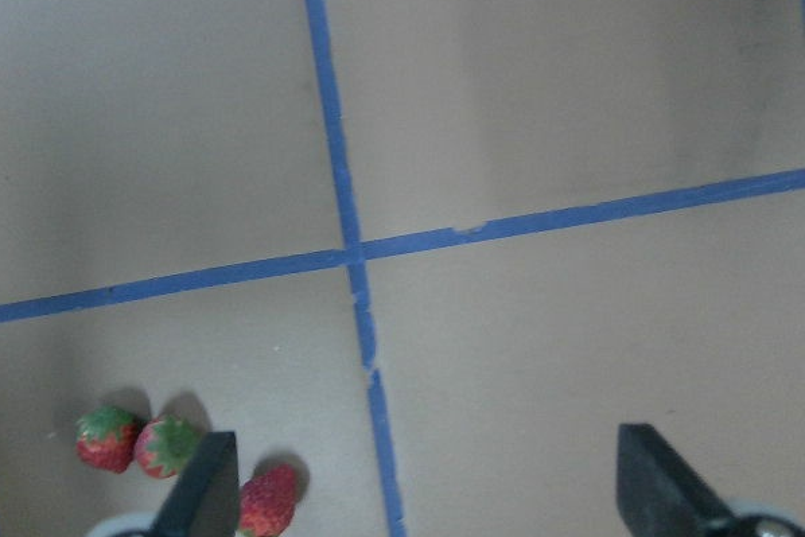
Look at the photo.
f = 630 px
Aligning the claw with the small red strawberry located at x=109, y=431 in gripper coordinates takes 15.4 centimetres left and 7.1 centimetres down.
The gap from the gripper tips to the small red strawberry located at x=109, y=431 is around 23.2 centimetres.
